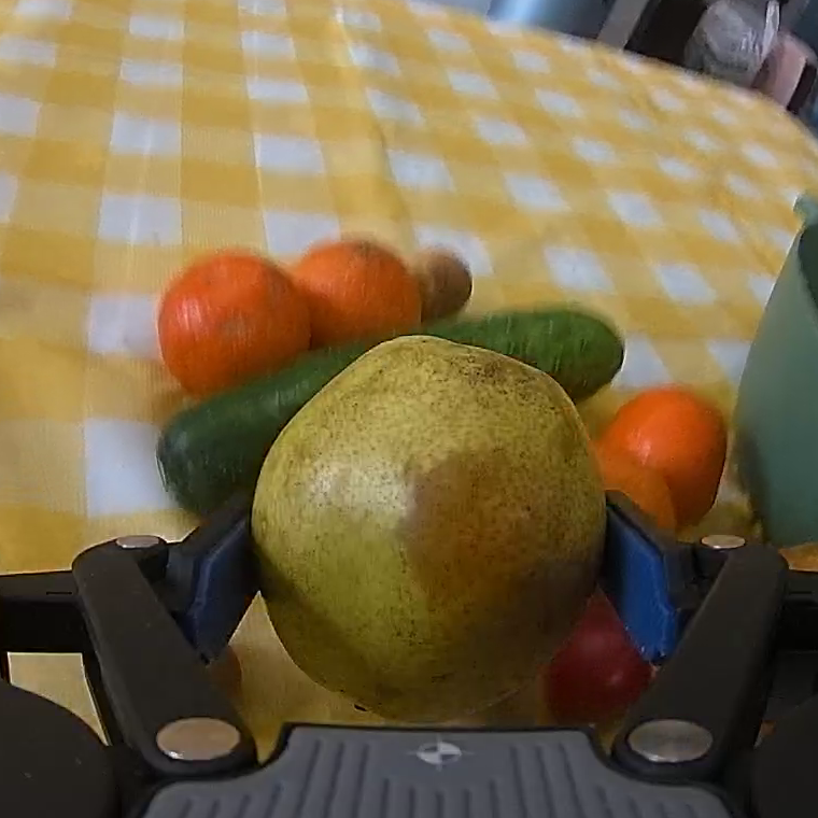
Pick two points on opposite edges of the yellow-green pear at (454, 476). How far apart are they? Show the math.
Real span: about 6.0 cm
Edge pixels: (340, 691), (517, 360)
Span in the image = sqrt((517 - 340)^2 + (691 - 360)^2) = 375 px
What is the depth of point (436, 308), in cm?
28.2
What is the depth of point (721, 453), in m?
0.24
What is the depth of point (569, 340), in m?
0.26
